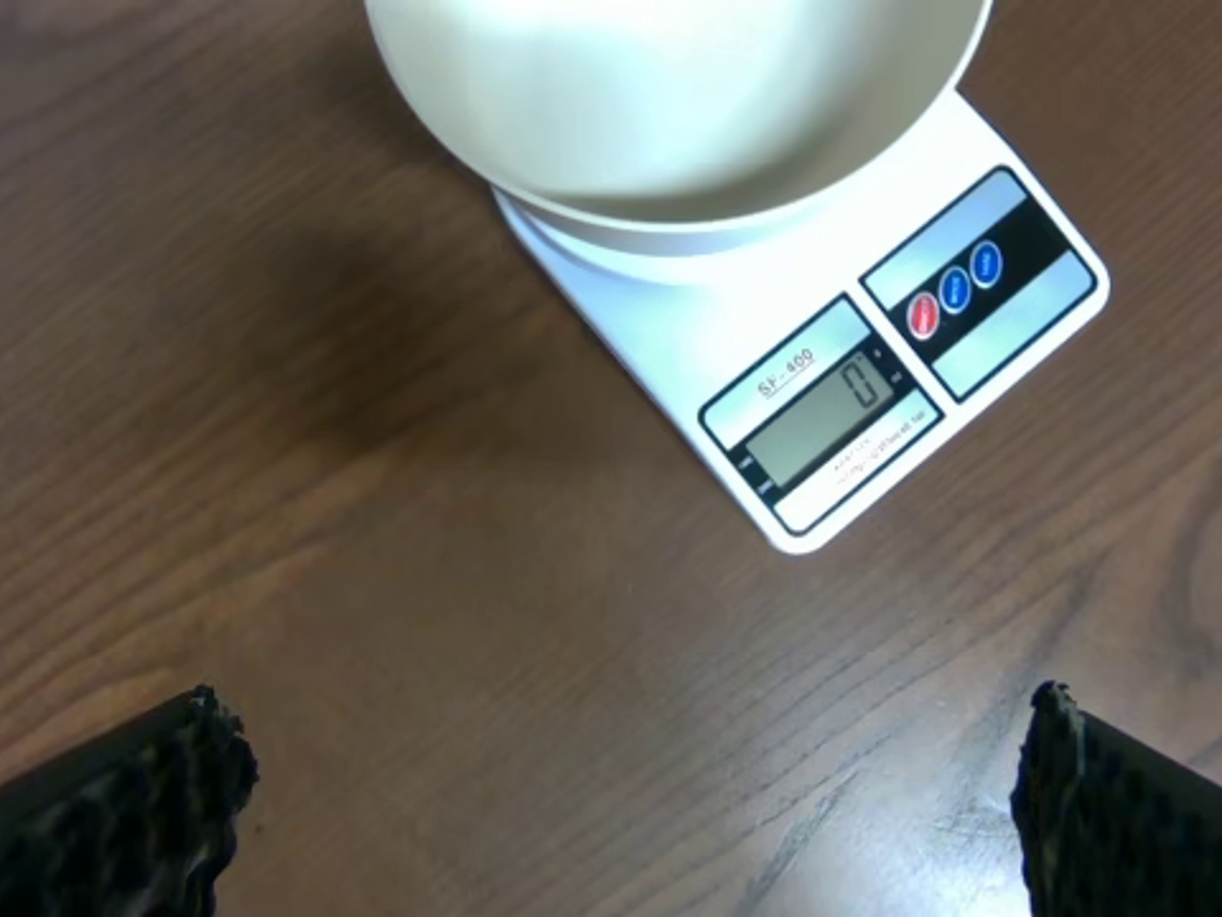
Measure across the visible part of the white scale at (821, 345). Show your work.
Physical span ~ 15.3 cm
Edges: (643, 384), (970, 109)
Apparent span = sqrt((970 - 643)**2 + (384 - 109)**2) = 427 px
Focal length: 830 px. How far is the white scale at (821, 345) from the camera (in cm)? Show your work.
Depth = focal length * physical span / apparent span = 830 * 15.3 / 427 = 29.7 cm
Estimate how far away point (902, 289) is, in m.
0.29
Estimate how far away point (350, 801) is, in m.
0.29
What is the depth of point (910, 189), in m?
0.29
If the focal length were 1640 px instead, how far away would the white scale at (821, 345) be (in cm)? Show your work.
Depth = focal length * physical span / apparent span = 1640 * 15.3 / 427 = 58.8 cm
